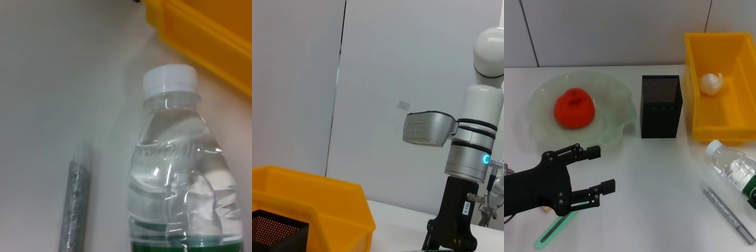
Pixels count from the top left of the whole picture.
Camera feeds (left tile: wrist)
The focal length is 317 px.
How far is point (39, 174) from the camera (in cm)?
22.0
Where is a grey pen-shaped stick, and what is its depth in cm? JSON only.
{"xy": [75, 199], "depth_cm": 20.7}
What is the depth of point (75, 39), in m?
0.241
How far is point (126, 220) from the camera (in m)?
0.207
